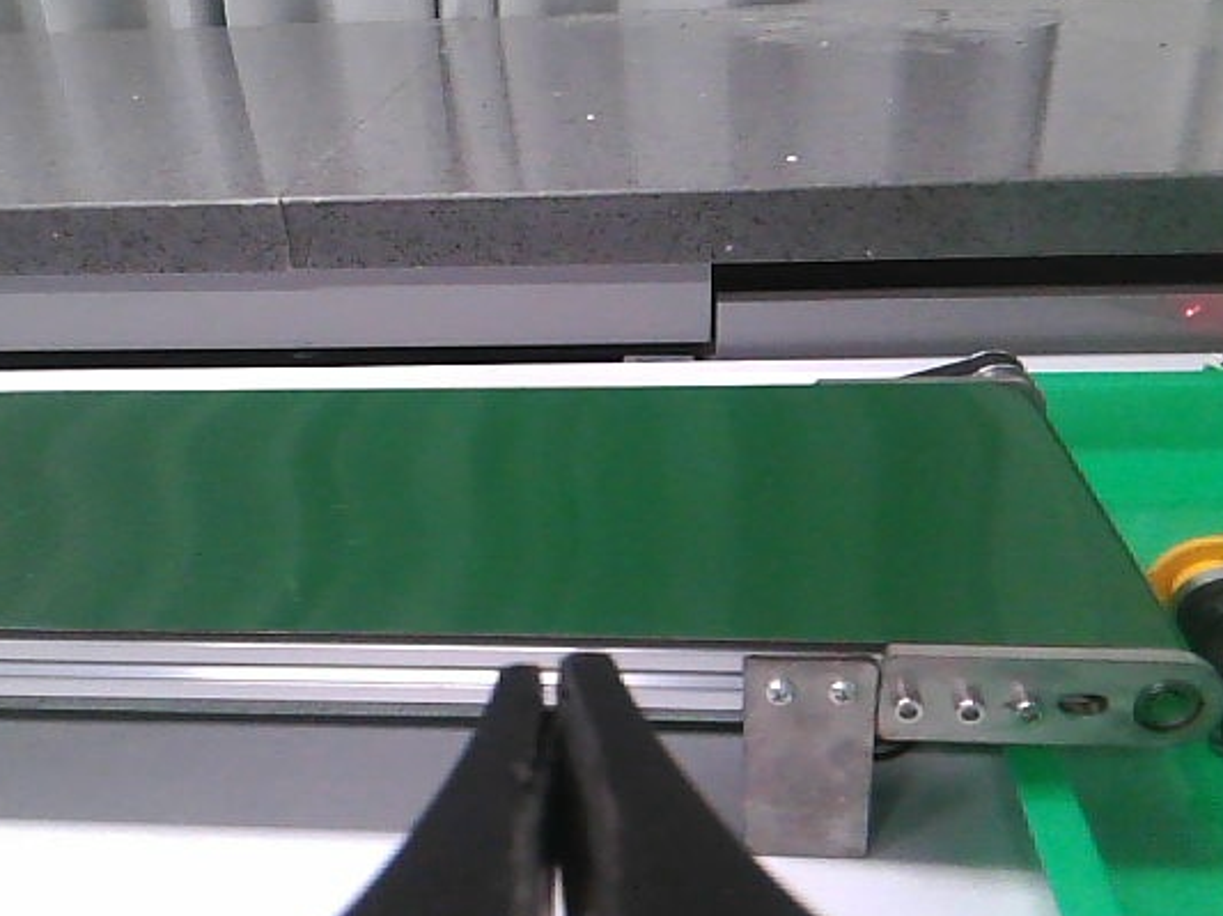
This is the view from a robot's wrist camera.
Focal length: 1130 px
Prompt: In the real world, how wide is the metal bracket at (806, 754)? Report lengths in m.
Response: 0.033 meters.

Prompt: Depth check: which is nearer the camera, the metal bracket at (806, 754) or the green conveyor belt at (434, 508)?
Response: The metal bracket.

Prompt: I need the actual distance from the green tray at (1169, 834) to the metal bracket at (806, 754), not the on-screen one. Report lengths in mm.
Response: 106 millimeters.

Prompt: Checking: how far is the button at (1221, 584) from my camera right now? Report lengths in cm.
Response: 35.5 centimeters.

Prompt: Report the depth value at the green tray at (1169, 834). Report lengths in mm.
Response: 311 millimeters.

